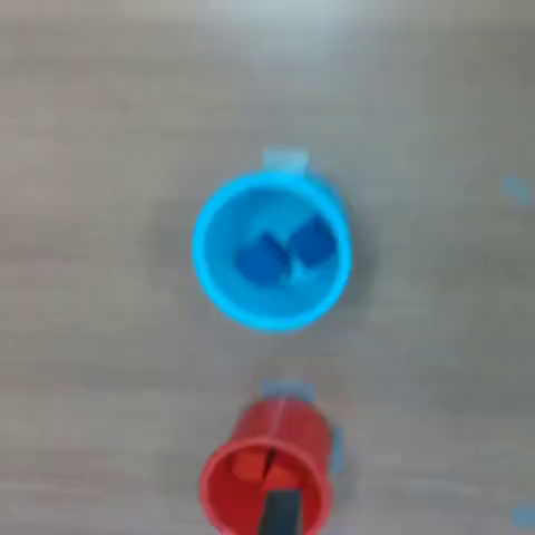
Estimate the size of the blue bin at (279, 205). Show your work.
True span ≈ 10.4 cm
Edges: (272, 171), (272, 330)
Span in pixels = 330 − 171 = 159 px
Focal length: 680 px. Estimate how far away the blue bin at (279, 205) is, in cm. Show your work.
Depth = focal length × true span / span in pixels = 680 × 10.4 / 159 = 44.5 cm
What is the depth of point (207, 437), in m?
0.559
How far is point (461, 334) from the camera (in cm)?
50.9
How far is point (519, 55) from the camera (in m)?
0.438
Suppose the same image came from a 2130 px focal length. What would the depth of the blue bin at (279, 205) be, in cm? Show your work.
Depth = focal length × true span / span in pixels = 2130 × 10.4 / 159 = 139.3 cm
